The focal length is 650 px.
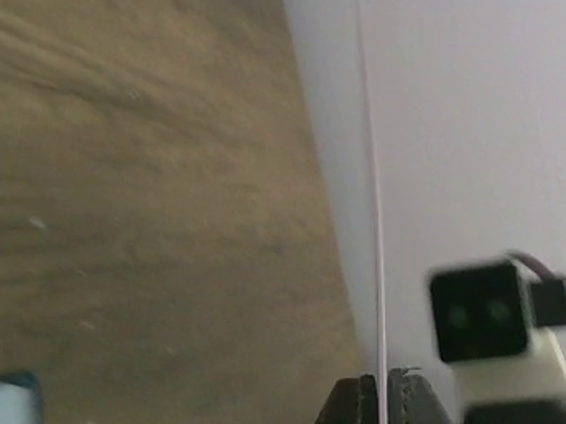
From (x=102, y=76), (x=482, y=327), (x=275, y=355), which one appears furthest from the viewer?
(x=275, y=355)

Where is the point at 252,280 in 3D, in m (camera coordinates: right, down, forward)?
(-0.023, 0.054, 0.529)

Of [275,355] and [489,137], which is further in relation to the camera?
[489,137]

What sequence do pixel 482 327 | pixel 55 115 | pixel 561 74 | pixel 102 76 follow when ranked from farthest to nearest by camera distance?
pixel 561 74 → pixel 102 76 → pixel 55 115 → pixel 482 327

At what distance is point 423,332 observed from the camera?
0.750m

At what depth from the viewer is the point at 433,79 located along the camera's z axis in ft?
2.451

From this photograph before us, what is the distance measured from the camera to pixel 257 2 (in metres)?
0.686

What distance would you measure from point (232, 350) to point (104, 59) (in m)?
0.218

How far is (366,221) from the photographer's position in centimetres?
77.5

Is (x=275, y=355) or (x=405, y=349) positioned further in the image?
(x=405, y=349)

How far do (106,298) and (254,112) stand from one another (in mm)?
284

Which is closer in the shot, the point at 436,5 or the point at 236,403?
the point at 236,403

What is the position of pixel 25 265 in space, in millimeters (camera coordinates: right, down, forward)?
(-120, 25, 327)

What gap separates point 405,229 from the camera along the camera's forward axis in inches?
29.84

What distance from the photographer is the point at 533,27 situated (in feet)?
2.304

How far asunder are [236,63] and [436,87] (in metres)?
0.268

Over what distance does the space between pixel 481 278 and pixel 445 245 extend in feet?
1.602

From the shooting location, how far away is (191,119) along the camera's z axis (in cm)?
50.0

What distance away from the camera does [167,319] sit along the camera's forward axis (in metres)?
0.416

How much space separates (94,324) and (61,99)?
0.411 feet

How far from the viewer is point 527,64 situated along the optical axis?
2.311ft

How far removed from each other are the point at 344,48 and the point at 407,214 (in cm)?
22.1

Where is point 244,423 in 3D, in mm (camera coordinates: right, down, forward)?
(-26, 149, 471)
